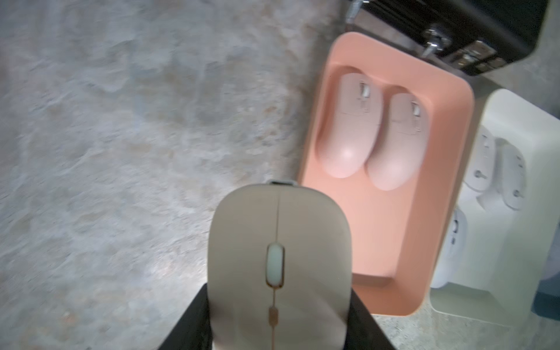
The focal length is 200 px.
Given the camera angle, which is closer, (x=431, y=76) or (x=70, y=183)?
(x=70, y=183)

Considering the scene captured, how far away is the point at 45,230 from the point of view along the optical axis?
192 mm

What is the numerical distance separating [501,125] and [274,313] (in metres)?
0.40

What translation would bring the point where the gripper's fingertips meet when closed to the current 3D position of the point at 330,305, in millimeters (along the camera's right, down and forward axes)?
(19, -7, -24)

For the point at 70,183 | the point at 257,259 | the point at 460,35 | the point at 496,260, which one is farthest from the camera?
the point at 496,260

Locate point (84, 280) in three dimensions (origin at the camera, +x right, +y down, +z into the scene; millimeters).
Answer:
(-199, 98, 202)

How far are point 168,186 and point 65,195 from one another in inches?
3.70

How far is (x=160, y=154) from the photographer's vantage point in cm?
20.7

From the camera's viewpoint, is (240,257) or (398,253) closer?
(240,257)

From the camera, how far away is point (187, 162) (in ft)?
0.70

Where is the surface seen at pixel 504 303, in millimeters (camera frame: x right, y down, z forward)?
(358, 183, 306)

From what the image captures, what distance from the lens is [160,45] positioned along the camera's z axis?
0.20 m

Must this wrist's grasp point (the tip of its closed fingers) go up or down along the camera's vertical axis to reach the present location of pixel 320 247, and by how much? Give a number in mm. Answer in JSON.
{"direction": "up", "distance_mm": 27}

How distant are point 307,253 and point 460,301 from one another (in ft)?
1.12

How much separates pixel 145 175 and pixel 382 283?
0.32 meters

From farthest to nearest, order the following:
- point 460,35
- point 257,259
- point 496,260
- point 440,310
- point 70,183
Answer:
1. point 496,260
2. point 440,310
3. point 460,35
4. point 70,183
5. point 257,259

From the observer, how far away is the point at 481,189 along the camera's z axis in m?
0.26

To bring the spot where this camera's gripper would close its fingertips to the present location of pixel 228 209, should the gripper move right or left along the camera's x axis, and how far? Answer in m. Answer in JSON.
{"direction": "left", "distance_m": 0.018}

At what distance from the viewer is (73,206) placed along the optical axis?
195 mm

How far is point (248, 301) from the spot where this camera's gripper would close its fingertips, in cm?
2.8

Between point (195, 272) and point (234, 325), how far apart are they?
0.18 meters

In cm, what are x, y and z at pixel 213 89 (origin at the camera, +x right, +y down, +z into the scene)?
(-6.8, -9.0, 21.1)

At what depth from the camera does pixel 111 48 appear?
191mm

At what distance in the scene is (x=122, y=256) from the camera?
0.21 metres

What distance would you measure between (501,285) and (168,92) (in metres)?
0.55

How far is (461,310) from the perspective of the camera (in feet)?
0.85

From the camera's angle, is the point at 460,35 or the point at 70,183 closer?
the point at 70,183
